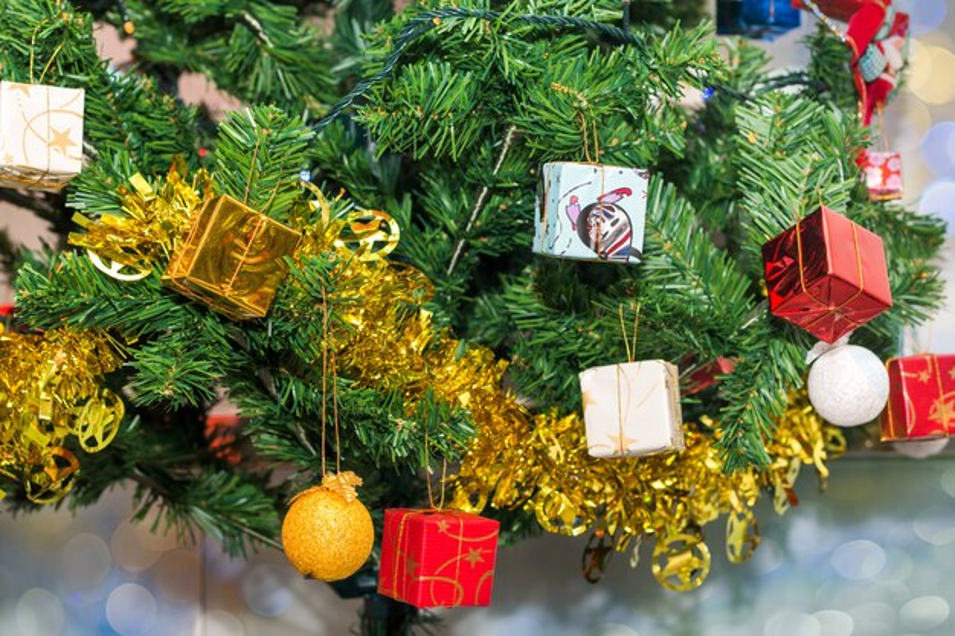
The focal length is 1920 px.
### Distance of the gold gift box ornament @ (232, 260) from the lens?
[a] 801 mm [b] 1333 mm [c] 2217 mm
a

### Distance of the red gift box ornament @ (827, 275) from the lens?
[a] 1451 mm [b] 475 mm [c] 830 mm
c

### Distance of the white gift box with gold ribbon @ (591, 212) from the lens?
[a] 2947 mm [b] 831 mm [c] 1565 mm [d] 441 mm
b

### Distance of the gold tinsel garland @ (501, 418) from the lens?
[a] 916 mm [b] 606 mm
a

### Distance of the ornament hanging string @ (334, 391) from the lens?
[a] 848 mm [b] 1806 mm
a

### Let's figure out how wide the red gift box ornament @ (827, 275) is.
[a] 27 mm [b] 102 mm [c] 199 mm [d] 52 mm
d

